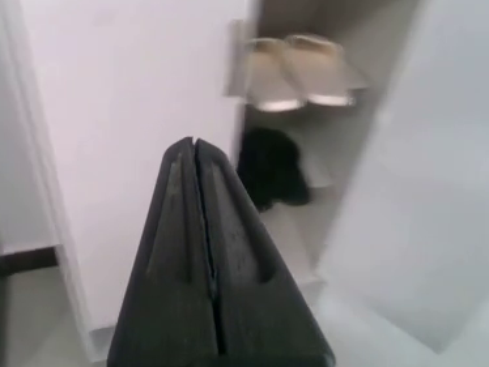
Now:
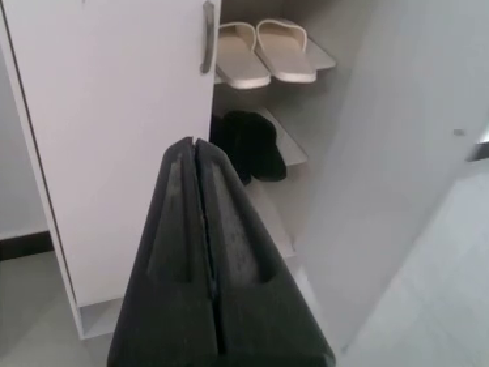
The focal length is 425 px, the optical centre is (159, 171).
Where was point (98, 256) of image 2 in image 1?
[111, 279]
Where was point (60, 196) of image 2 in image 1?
[73, 220]
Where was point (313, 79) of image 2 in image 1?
[346, 101]
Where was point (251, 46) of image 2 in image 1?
[280, 64]
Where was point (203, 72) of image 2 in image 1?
[228, 94]
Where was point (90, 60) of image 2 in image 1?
[109, 81]
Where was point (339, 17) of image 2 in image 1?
[375, 34]
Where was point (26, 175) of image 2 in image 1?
[39, 189]
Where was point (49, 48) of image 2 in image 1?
[65, 69]
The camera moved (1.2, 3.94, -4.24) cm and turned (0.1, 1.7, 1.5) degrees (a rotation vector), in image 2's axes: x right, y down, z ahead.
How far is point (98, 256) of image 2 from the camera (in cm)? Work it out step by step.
Same point in image 1: (111, 279)
Lens distortion: small
With the camera's turn undone = (111, 279) rotated by (-0.1, -1.7, -1.5) degrees = (101, 282)
Parallax in y = 282 − 256 = 26 px
Pixels from centre = 282 − 171 = 111 px
Depth = (focal length × move down − pixels from centre × move ahead) ÷ parallax = (425 × 3.94 − 111 × (-4.24)) ÷ 26 = (1674.5 − (-470.64)) ÷ 26 = 2145.14 ÷ 26 = 82.5 cm
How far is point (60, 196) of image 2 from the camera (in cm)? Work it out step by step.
Same point in image 1: (73, 220)
Lens distortion: small
With the camera's turn undone = (73, 220) rotated by (-0.1, -1.7, -1.5) degrees = (61, 223)
Parallax in y = 223 − 196 = 27 px
Pixels from centre = 223 − 171 = 52 px
Depth = (focal length × move down − pixels from centre × move ahead) ÷ parallax = (425 × 3.94 − 52 × (-4.24)) ÷ 27 = (1674.5 − (-220.48)) ÷ 27 = 1894.98 ÷ 27 = 70.2 cm
